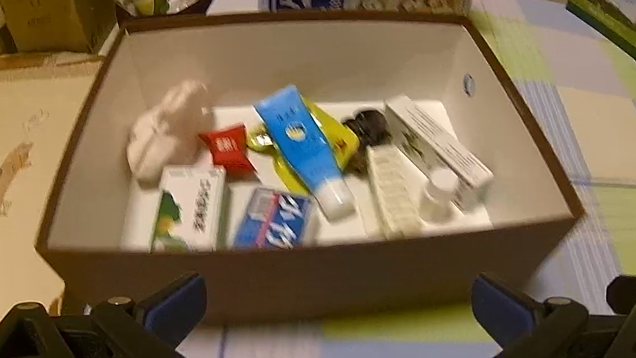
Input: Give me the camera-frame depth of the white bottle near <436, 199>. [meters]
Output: 0.349
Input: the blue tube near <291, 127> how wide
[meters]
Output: 0.040
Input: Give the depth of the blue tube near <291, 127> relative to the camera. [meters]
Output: 0.398
